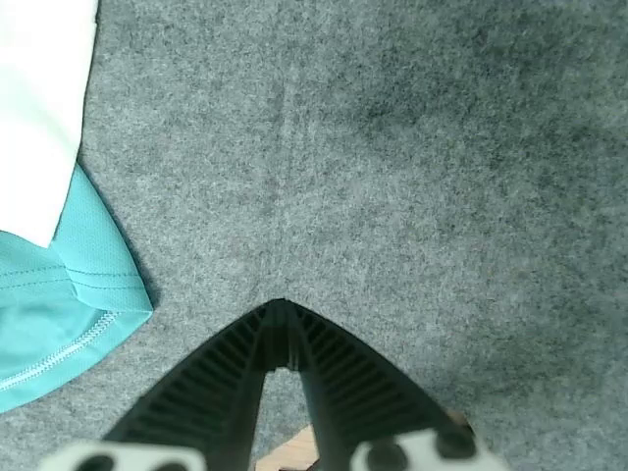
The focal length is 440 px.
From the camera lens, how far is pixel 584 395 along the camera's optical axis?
0.246m

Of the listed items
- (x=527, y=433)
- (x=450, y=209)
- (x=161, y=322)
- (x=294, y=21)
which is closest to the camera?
(x=294, y=21)

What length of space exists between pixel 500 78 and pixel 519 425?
188 mm

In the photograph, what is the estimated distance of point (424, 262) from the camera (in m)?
0.220

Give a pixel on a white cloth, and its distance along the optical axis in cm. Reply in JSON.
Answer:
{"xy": [39, 97], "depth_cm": 18.9}

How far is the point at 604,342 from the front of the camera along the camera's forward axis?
9.25 inches

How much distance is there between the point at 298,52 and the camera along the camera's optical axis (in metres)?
0.188

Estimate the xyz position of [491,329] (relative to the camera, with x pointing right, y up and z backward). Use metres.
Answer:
(0.093, -0.048, -0.232)

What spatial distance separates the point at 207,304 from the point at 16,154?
109 millimetres

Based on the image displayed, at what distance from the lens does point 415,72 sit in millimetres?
191

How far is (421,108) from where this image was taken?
19.6 centimetres

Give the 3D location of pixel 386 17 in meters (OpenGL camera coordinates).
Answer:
(0.031, 0.091, -0.184)

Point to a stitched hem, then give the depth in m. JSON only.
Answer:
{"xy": [58, 304], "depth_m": 0.225}

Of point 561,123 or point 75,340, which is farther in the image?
point 75,340

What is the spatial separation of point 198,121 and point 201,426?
0.149 metres

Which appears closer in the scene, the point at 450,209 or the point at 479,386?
the point at 450,209

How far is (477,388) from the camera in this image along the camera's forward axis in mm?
243

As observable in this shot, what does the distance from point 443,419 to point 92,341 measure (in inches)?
8.09

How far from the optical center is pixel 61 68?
0.614 feet
